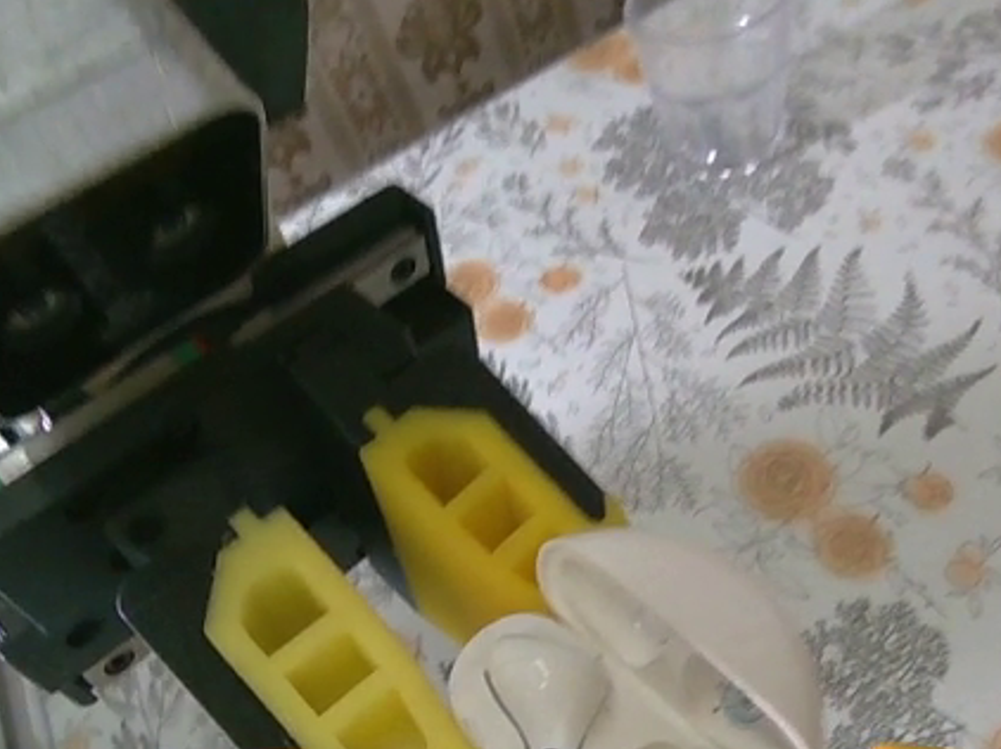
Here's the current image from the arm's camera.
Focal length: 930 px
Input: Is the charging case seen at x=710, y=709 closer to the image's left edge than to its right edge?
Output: No.
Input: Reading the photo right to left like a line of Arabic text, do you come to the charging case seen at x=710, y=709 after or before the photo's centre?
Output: Before.
